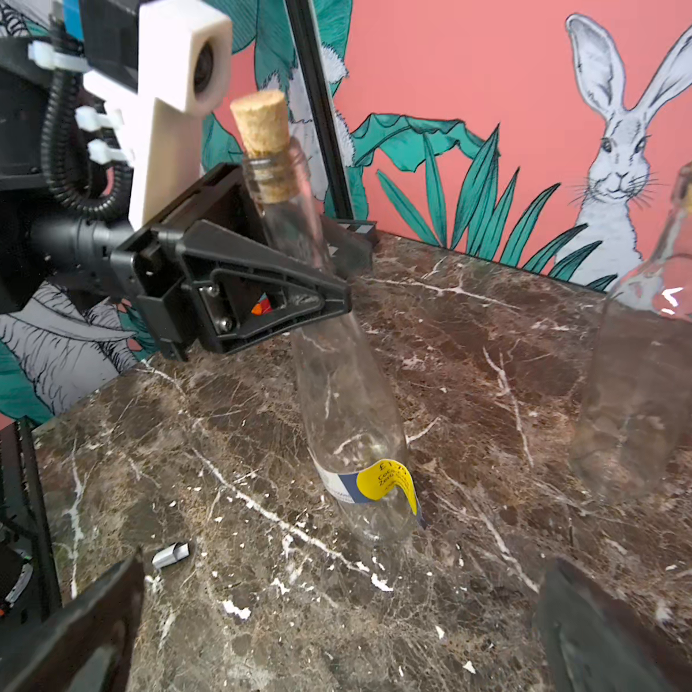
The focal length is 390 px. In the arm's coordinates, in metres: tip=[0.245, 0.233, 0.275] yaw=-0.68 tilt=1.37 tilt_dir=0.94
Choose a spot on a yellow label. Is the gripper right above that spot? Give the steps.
Yellow label: pixel (387, 474)
Spot straight below the gripper: below the picture
Offset right in the picture ≈ 0.002 m
Offset up in the picture ≈ 0.120 m
Picture right, in the arm's axes = (cos(yaw), sin(yaw)) = (cos(-0.68), sin(-0.68)) = (0.778, -0.629)
Picture up, in the arm's axes = (-sin(yaw), cos(yaw)) = (0.629, 0.778)
Move = offset right × picture right + offset up × picture up = 0.002 × (0.778, -0.629) + 0.120 × (0.629, 0.778) = (0.077, 0.092) m
New position = tip + move = (0.245, 0.233) + (0.077, 0.092) = (0.322, 0.325) m
Length of the move = √(0.077² + 0.092²) = 0.120 m
Lined up (within 0.02 m)? 0.120 ≥ 0.02, so no
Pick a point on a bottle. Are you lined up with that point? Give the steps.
Bottle: pixel (672, 306)
Spot straight below the gripper: below the picture
Offset right in the picture ≈ 0.178 m
Offset up in the picture ≈ 0.147 m
Picture right, in the arm's axes = (cos(yaw), sin(yaw)) = (cos(-0.68), sin(-0.68)) = (0.778, -0.629)
Picture up, in the arm's axes = (-sin(yaw), cos(yaw)) = (0.629, 0.778)
Move = offset right × picture right + offset up × picture up = 0.178 × (0.778, -0.629) + 0.147 × (0.629, 0.778) = (0.231, 0.002) m
New position = tip + move = (0.245, 0.233) + (0.231, 0.002) = (0.476, 0.235) m
Length of the move = √(0.231² + 0.002²) = 0.231 m
Lined up (within 0.02 m)? 0.231 ≥ 0.02, so no
